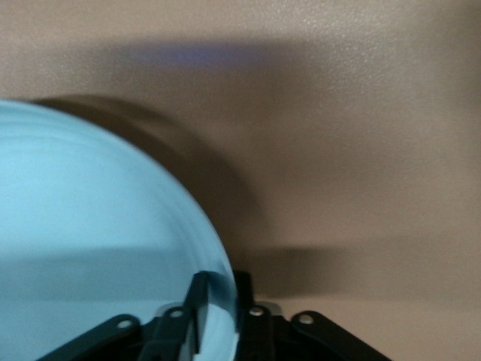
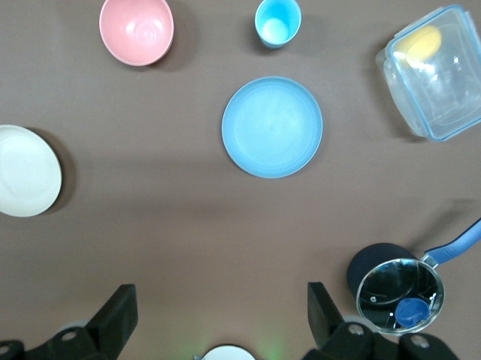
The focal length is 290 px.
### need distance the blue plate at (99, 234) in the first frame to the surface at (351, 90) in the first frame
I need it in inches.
5.5

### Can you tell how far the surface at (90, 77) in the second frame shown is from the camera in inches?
23.6

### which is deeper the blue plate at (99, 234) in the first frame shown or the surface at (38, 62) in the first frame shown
blue plate at (99, 234) in the first frame shown

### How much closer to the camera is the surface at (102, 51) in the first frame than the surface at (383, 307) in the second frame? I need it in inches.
18.5

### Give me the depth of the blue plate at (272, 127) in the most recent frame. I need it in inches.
23.6

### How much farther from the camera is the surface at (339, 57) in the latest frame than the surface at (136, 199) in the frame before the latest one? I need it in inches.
16.8

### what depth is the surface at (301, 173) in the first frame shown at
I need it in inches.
5.4

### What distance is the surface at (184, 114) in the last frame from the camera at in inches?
23.9

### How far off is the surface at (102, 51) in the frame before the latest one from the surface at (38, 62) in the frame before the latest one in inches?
1.2

